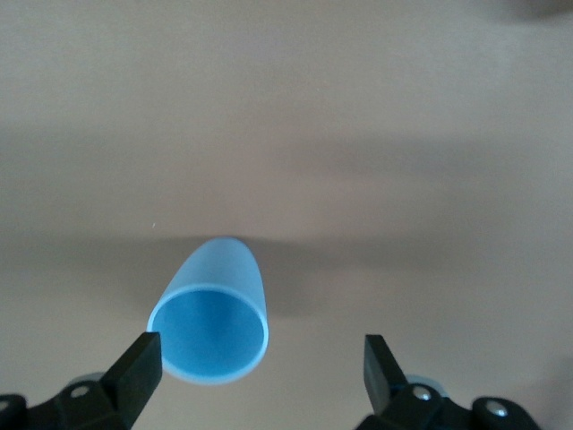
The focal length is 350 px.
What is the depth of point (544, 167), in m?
0.31
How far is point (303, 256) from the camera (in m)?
0.33
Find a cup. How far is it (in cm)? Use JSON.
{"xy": [208, 317], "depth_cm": 29.3}
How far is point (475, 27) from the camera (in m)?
0.27
